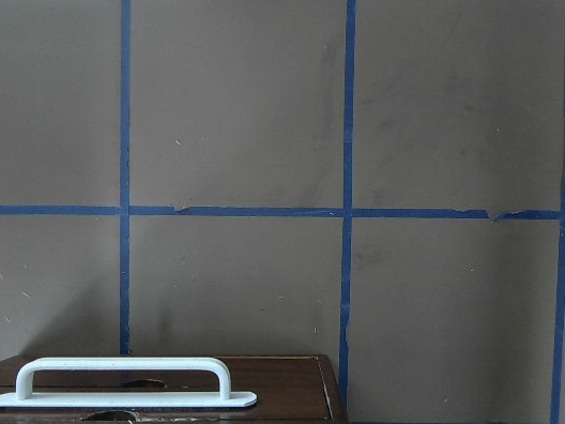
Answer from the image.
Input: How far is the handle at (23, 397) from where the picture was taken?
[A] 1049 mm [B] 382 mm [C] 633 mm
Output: B
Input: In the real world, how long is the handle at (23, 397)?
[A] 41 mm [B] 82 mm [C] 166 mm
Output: C
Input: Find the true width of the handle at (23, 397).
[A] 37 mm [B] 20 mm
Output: A
